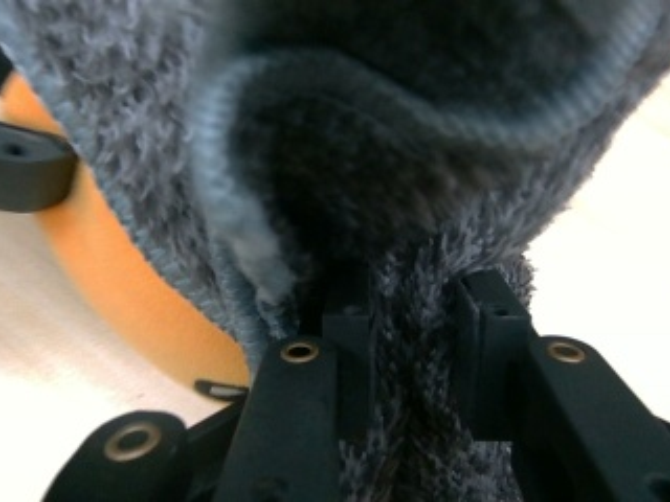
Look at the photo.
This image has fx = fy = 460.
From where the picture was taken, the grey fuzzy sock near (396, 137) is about 0.076 m away.
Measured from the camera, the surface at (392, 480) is 0.092 m away.
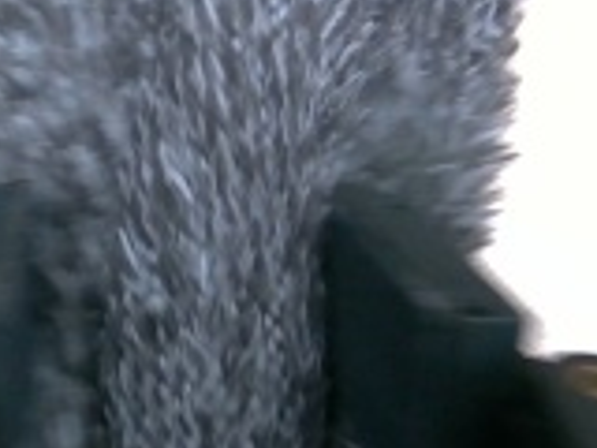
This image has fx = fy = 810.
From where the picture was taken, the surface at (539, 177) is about 0.124 m away.
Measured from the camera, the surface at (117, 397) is 0.092 m away.
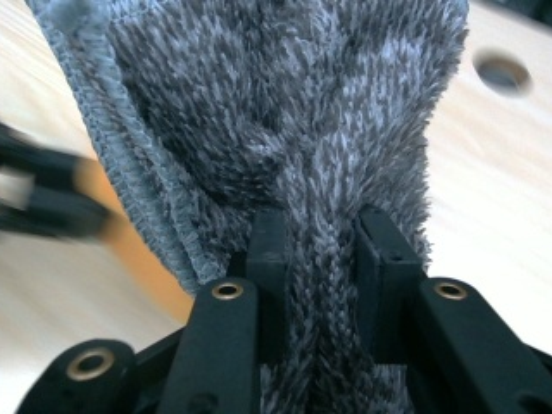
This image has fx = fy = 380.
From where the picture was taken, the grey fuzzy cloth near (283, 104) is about 0.092 m away.
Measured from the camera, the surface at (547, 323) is 0.224 m away.
